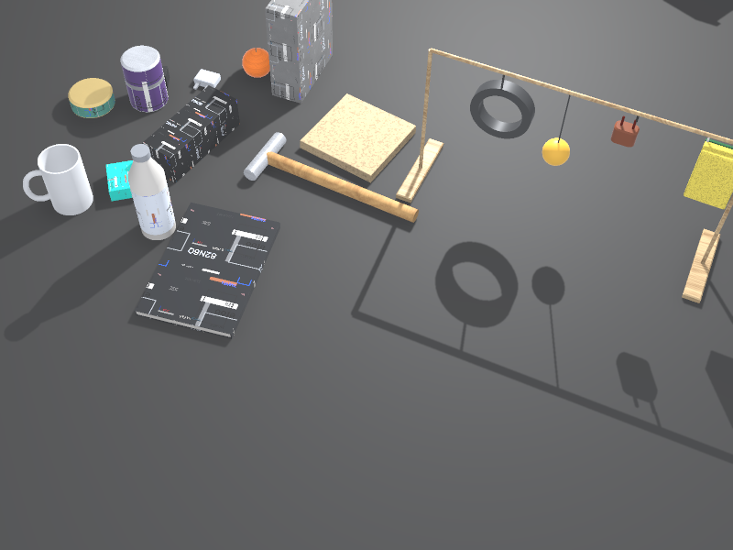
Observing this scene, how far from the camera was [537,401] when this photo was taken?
4.924 feet

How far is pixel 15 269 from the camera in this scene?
164.1cm

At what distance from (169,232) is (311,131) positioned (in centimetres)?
34.4

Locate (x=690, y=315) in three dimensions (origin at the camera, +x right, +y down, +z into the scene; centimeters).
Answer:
(54.1, 6.8, 160.4)

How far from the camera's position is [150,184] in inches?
62.13

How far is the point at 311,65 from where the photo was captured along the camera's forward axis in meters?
1.887

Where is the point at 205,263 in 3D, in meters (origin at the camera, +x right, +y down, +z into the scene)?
(-0.274, -0.020, 1.638)

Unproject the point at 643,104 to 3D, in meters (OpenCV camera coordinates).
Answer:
(0.552, -0.339, 1.914)

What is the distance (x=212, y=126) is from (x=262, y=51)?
228 mm

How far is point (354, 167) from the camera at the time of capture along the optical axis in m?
1.771

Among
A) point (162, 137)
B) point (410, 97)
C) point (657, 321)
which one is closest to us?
point (657, 321)

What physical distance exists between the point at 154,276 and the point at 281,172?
32.4 cm

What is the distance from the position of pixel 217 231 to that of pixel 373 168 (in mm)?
311

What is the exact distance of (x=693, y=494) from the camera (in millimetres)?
1410

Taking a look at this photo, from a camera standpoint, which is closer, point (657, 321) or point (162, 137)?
point (657, 321)

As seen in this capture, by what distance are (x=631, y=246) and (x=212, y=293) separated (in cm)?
73.5

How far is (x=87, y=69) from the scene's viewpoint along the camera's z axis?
6.410ft

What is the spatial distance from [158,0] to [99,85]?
0.325m

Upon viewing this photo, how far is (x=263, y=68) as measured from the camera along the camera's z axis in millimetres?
1911

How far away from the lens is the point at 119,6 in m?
2.077

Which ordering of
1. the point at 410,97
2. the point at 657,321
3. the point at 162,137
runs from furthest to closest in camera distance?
the point at 410,97 > the point at 162,137 > the point at 657,321

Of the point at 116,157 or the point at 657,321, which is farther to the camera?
the point at 116,157

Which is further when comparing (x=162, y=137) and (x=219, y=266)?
(x=162, y=137)
